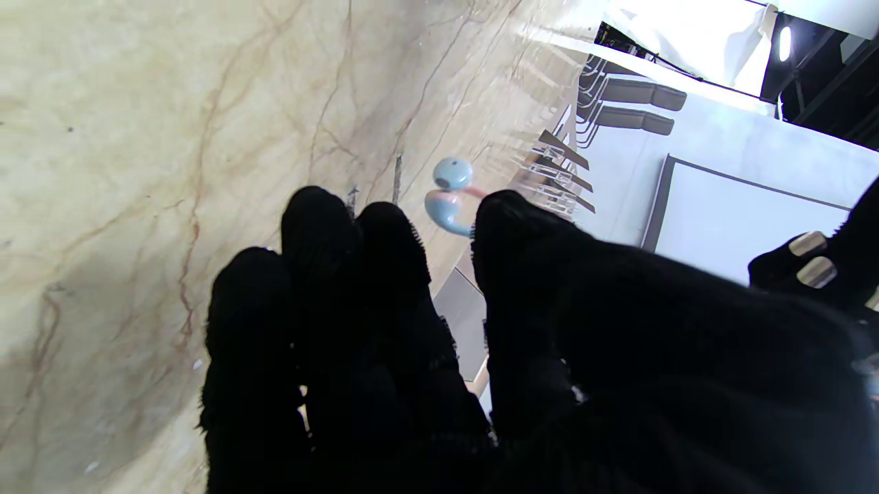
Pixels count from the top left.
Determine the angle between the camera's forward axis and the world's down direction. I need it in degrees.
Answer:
75 deg
